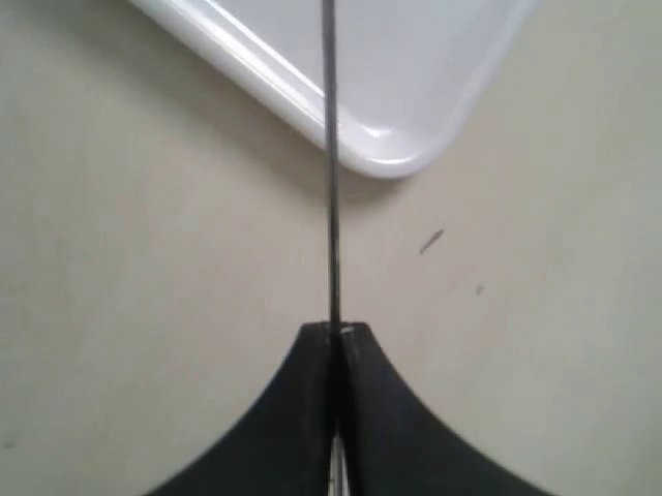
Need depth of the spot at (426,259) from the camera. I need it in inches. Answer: 7.8 inches
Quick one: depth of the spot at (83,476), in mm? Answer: 154 millimeters
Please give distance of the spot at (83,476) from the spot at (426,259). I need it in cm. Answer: 13.5 centimeters
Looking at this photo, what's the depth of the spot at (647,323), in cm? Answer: 25.3 centimeters
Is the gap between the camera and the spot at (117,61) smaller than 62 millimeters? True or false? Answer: False
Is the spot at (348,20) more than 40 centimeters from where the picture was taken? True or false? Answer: False
